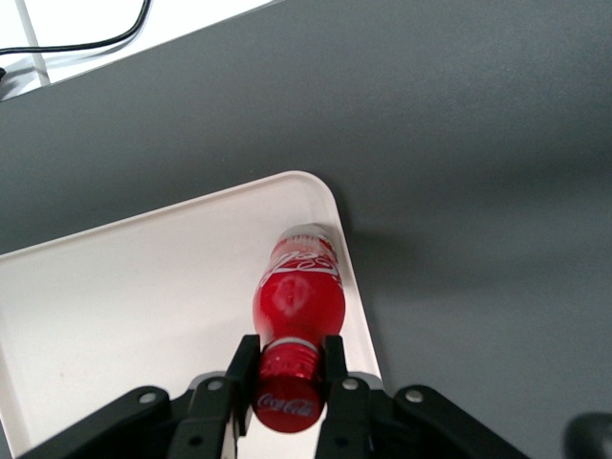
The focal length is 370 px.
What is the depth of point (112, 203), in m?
0.33
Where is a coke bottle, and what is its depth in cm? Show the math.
Position in the image: (298, 292)
Endpoints: (255, 328), (340, 328)
Size in the image = 340 - 255 = 85 px
True size ≈ 4.1 cm
Depth = focal length · true size / size in the image = 370 · 4.1 / 85 = 17.8 cm
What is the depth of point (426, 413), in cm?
9.3
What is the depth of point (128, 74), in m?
0.32
